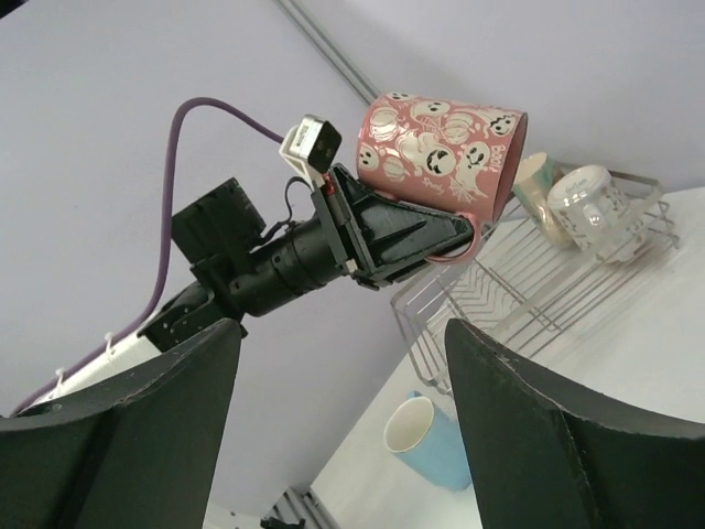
**Which is nearer the gripper: the light blue cup, or the pink-red mug?**
pink-red mug

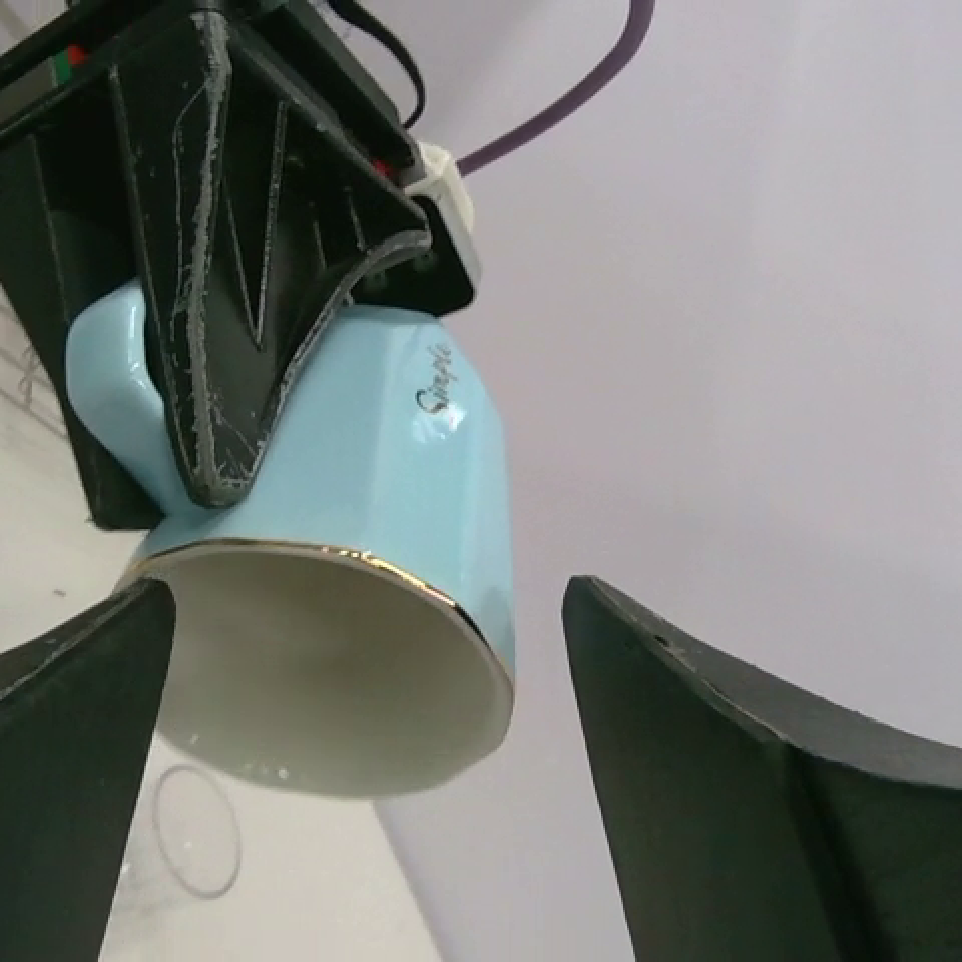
**Which is nearer the gripper: the handle seen at <115, 399>, or the light blue cup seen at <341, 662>?**
light blue cup

